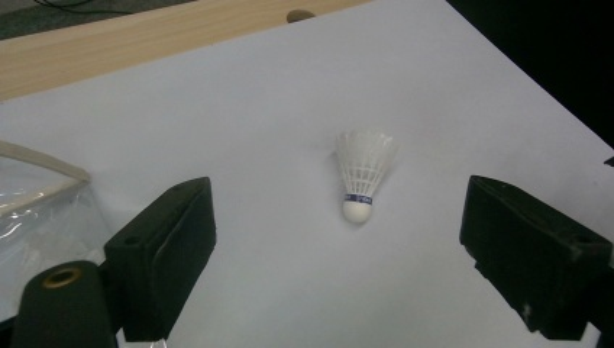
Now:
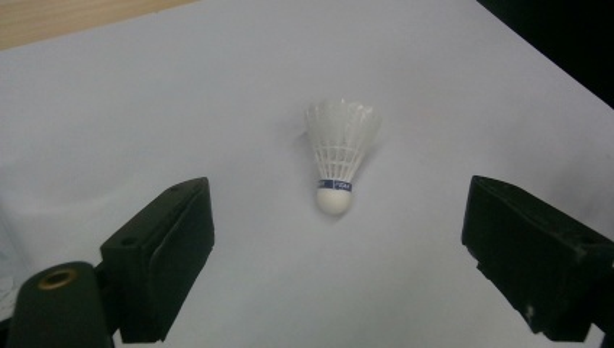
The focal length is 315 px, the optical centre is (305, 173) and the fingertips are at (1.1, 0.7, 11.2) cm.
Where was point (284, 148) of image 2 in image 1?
[315, 165]
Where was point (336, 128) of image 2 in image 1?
[362, 153]
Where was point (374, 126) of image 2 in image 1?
[393, 152]
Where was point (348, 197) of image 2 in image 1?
[369, 209]
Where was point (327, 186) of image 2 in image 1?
[352, 199]
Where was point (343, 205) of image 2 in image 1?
[365, 215]
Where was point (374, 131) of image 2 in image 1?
[392, 155]
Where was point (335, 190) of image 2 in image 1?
[358, 203]
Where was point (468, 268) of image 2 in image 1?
[468, 271]
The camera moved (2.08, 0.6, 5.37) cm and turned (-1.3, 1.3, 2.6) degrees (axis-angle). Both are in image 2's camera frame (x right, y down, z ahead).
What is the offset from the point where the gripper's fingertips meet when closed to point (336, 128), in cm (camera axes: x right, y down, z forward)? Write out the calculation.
Match in image 1: (362, 153)
Lens distortion: small
Without the rotation = (362, 153) rotated by (1.3, -1.3, -2.6) degrees = (354, 144)
Disparity in x = 354 - 336 = 18 px
Pixels from centre = 354 - 305 = 49 px
Depth = (focal length × move right - pixels from centre × move ahead) / disparity = (315 × 2.08 - 49 × 5.37) / 18 = (655.2 - 263.13) / 18 = 392.07 / 18 = 21.8 cm
Right of the camera = (x - centre x) × depth / focal length = (336 - 305) × 21.8 / 315 = 2.1 cm
Down from the camera = (y - centre y) × depth / focal length = (128 - 173) × 21.8 / 315 = -3.1 cm
From the fingertips = (right, down, depth) - fingertips = (2.1, -3.1, 21.8) - (1.1, 0.7, 11.2) = (1.0, -3.8, 10.6) cm
Between the fingers? no
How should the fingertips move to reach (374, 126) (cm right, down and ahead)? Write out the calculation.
Match in image 1: (393, 152)
Lens distortion: small
Without the rotation = (393, 152) rotated by (1.3, -1.3, -2.6) degrees = (384, 141)
Disparity in y = 141 - 126 = 15 px
Pixels from centre = 141 - 173 = -32 px
Depth = (focal length × move down - pixels from centre × move ahead) / disparity = (315 × 0.6 - (-32) × 5.37) / 15 = (189 - (-171.84)) / 15 = 360.84 / 15 = 24.1 cm
Right of the camera = (x - centre x) × depth / focal length = (374 - 305) × 24.1 / 315 = 5.3 cm
Down from the camera = (y - centre y) × depth / focal length = (126 - 173) × 24.1 / 315 = -3.6 cm
From the fingertips = (right, down, depth) - fingertips = (5.3, -3.6, 24.1) - (1.1, 0.7, 11.2) = (4.2, -4.3, 12.9) cm
Between the fingers? no
